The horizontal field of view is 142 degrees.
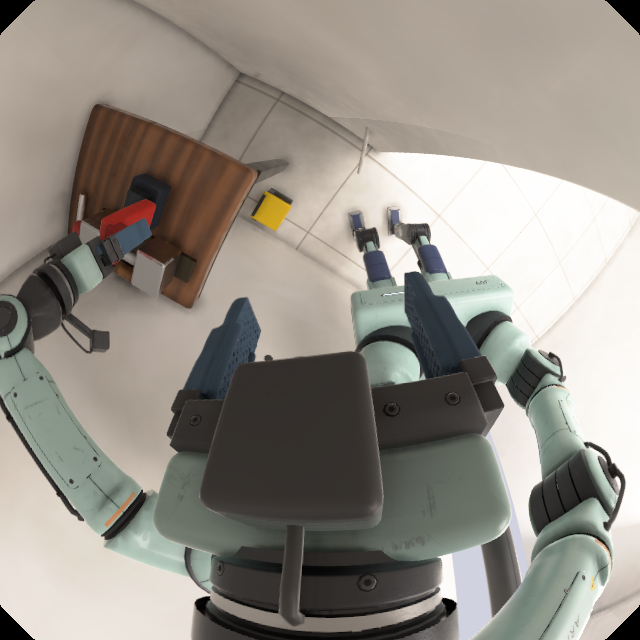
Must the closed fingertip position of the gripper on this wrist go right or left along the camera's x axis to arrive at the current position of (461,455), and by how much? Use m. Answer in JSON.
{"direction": "right", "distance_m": 0.029}

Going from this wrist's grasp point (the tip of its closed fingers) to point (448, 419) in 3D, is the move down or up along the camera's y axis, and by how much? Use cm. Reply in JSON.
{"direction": "down", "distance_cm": 3.6}

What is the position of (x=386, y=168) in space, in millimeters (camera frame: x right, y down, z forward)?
(321, -732, 1073)

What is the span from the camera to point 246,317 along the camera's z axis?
0.486 feet

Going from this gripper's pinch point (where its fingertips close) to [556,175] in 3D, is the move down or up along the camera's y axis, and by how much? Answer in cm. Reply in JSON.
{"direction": "up", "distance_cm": 14.5}

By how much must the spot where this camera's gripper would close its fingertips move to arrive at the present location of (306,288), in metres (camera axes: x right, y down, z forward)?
(-0.063, -0.127, 0.960)

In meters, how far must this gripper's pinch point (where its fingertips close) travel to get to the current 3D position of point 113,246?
0.26

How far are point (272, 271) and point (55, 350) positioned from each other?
2.758 feet

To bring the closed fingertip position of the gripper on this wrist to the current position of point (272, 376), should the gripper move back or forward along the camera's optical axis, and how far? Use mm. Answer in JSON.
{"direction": "back", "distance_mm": 104}

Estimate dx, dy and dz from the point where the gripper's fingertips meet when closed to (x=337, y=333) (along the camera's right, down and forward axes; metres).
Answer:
(0.064, 0.063, 0.855)

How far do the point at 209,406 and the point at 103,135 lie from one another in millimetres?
719

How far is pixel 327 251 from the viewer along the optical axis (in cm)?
135.2

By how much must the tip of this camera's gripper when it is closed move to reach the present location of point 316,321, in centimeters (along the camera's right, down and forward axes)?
(-1.8, 1.6, 82.5)

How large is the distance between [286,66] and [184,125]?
59.1cm

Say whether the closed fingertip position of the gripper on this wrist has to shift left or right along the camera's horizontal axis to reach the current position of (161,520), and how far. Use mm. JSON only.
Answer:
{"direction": "left", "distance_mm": 47}

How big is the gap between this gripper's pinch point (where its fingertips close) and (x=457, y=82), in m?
0.28

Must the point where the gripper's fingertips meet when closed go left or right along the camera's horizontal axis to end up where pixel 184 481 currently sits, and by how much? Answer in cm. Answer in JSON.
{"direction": "left", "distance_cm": 4.2}

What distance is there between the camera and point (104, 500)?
0.380 ft

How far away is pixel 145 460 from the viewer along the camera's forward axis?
0.34m

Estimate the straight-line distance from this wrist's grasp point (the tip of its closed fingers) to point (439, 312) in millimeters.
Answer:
71
